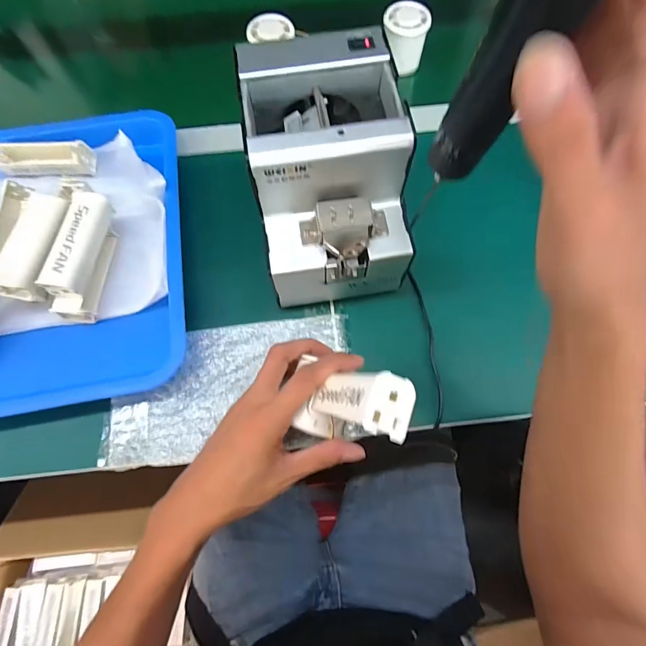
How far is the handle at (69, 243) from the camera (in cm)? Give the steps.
Edges: (99, 193), (56, 295)
Real size ≈ 10.6 cm
Size in pixels = √((99 - 56)² + (295 - 193)²) = 111 px
Focal length ≈ 380 px
Depth = focal length · real size / size in pixels = 380 · 10.6 / 111 = 36.3 cm
